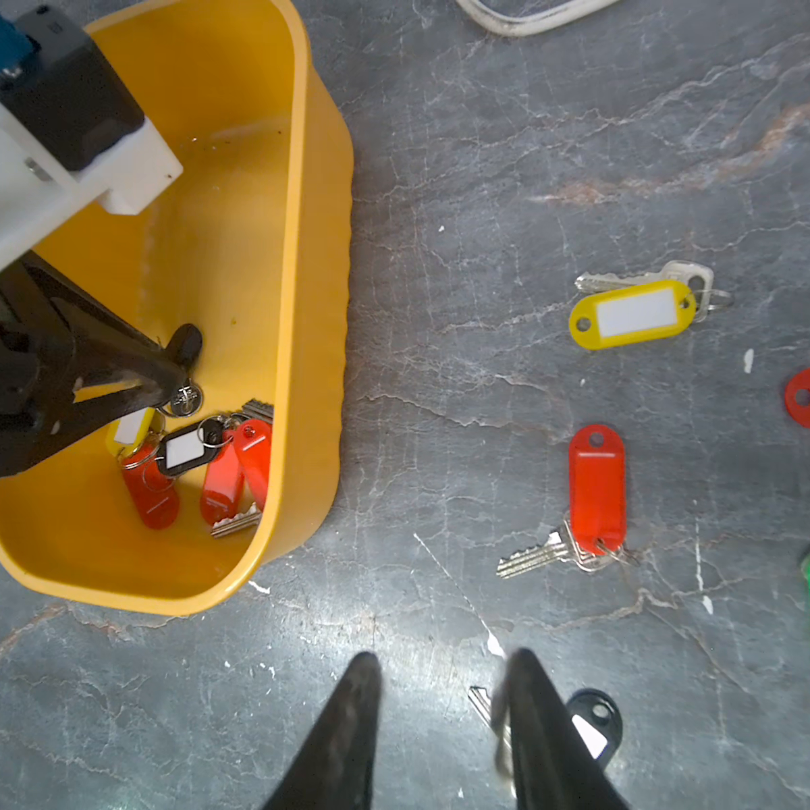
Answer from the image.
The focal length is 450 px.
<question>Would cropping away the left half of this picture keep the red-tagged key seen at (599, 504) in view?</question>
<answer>yes</answer>
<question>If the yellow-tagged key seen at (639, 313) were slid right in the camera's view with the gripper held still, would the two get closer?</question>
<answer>no</answer>
